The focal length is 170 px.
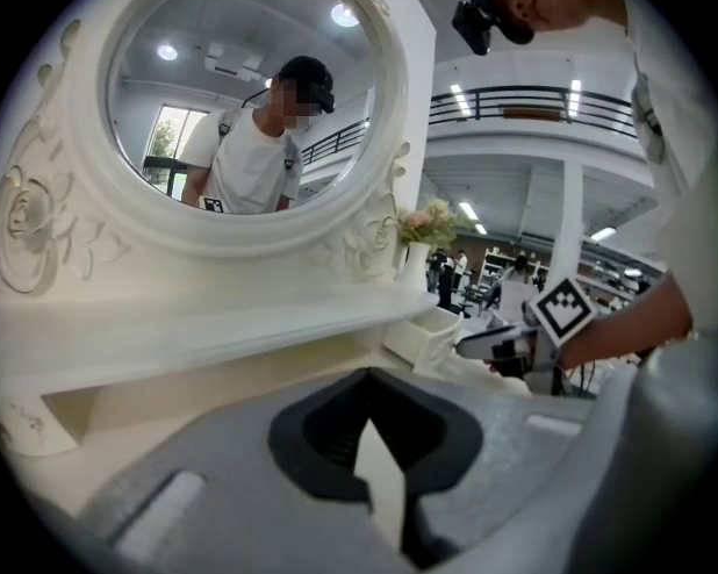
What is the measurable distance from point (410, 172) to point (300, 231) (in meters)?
0.370

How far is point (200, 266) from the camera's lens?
0.156 meters

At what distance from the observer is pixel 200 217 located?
14.0 centimetres

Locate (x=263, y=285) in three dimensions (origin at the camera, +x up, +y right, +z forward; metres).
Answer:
(0.002, -0.128, 0.219)

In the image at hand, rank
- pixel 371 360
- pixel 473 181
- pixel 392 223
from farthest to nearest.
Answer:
pixel 473 181 > pixel 392 223 > pixel 371 360

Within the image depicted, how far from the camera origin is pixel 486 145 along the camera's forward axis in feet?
4.865

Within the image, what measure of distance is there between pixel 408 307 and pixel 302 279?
168 mm

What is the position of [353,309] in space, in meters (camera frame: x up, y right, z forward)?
(-0.029, -0.007, 0.225)

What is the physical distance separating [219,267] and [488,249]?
20.321 ft

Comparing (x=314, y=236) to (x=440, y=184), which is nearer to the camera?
(x=314, y=236)

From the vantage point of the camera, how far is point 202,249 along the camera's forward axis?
14.9cm

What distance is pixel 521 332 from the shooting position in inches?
7.04

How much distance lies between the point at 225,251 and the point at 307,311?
0.381ft

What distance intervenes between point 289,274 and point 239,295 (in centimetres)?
7.5

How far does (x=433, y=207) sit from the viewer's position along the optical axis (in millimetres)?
400

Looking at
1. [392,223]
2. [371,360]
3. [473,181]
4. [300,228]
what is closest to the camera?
[300,228]

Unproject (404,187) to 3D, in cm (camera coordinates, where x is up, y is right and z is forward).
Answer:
(25.4, 11.7, 40.4)

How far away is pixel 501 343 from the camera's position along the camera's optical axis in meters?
0.194

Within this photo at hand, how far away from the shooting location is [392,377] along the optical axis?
0.290 feet

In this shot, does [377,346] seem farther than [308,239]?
Yes

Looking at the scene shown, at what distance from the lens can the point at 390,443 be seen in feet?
0.257

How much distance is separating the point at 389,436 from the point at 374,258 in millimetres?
308

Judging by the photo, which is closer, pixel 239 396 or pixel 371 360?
pixel 239 396
